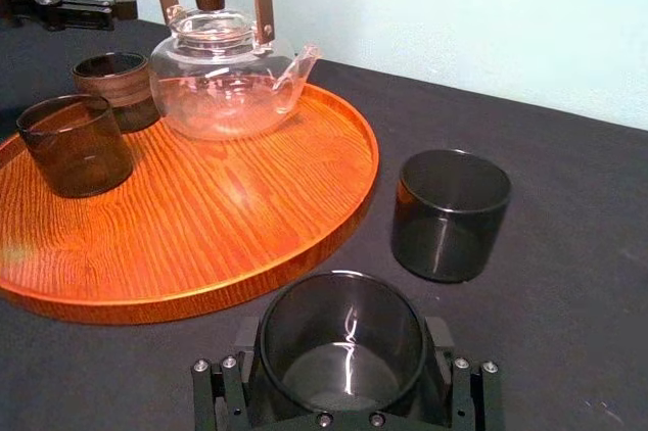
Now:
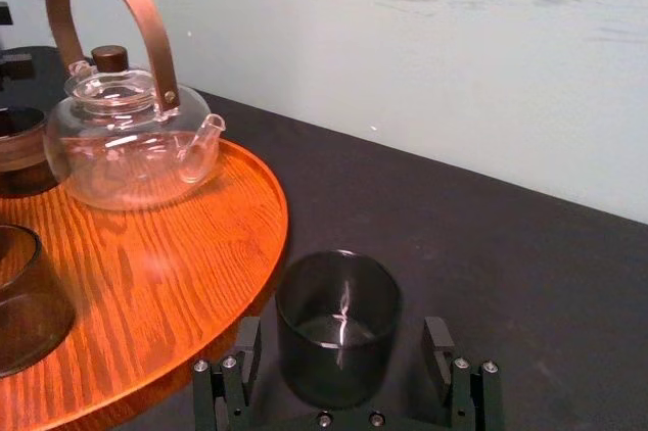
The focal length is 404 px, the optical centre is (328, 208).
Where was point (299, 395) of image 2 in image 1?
[416, 272]
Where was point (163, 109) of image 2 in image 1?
[261, 42]
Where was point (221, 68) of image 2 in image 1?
[281, 22]
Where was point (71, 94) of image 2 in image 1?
[174, 30]
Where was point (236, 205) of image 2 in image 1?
[321, 135]
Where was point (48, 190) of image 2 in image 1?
[151, 125]
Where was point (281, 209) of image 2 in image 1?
[366, 136]
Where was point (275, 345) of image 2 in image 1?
[384, 238]
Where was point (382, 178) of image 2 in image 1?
[451, 112]
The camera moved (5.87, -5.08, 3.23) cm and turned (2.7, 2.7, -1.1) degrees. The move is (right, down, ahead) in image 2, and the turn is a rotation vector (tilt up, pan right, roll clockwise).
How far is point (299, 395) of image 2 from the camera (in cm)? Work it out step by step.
Match in image 1: (416, 272)
Lens distortion: small
Corrected for the turn = (416, 272) rotated by (-2.7, -2.7, 1.1) degrees = (395, 293)
Disparity in y = 293 - 395 = -102 px
Pixels from centre = 293 - 208 = 85 px
Depth = (focal length * move down - pixels from centre * move ahead) / disparity = (404 * (-5.08) - 85 * 3.23) / (-102) = (-2052.32 - 274.55) / (-102) = -2326.87 / (-102) = 22.8 cm
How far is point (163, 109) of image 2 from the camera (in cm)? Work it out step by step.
Match in image 1: (261, 42)
Lens distortion: small
Corrected for the turn = (261, 42) rotated by (-2.7, -2.7, 1.1) degrees = (246, 61)
Disparity in x = 246 - 163 = 83 px
Pixels from centre = 246 - 328 = -82 px
Depth = (focal length * move right - pixels from centre * move ahead) / disparity = (404 * 5.87 - (-82) * 3.23) / 83 = (2371.48 - (-264.86)) / 83 = 2636.34 / 83 = 31.8 cm
